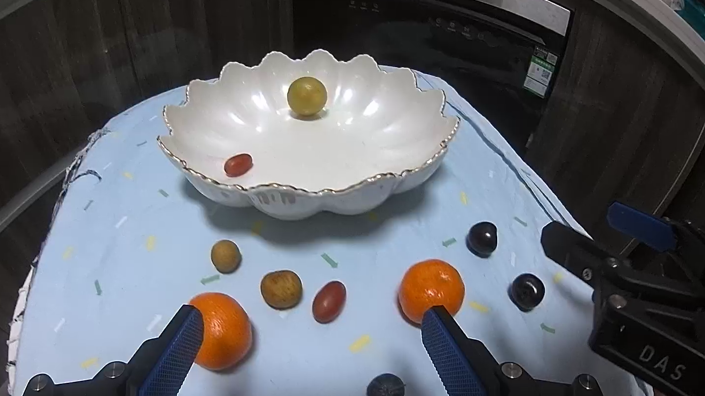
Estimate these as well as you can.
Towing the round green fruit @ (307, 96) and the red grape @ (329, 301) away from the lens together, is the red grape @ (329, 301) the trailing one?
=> yes
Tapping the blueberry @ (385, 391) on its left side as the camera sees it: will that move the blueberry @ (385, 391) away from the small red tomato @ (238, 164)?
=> yes
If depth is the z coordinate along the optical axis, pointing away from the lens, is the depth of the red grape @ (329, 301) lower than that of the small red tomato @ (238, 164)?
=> yes
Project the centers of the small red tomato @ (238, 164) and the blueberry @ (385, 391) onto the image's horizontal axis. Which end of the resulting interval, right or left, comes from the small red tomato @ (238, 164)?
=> left
